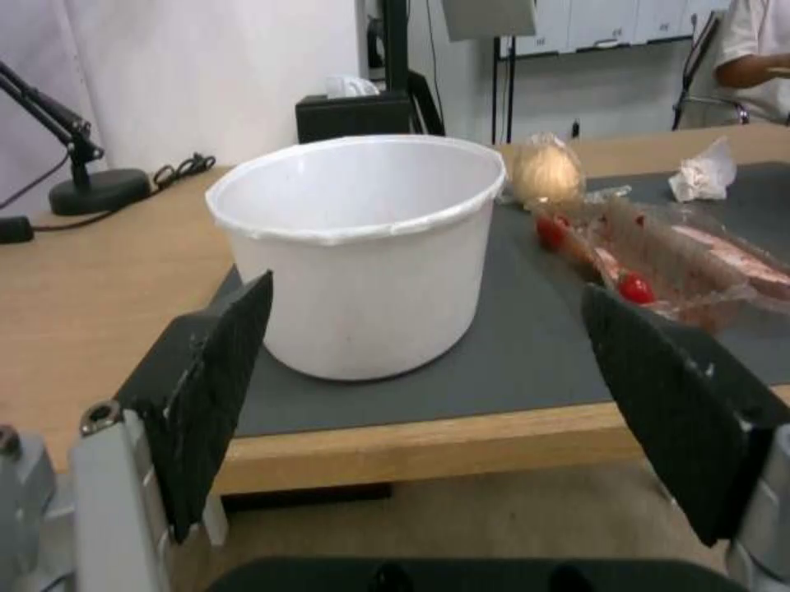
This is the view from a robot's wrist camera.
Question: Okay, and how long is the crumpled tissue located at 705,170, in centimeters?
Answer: About 8.9 centimeters.

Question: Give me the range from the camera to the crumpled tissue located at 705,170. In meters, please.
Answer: About 0.500 meters.

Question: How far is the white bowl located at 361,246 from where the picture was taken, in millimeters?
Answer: About 236 millimeters.

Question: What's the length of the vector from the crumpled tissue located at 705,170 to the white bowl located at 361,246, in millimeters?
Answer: About 499 millimeters.

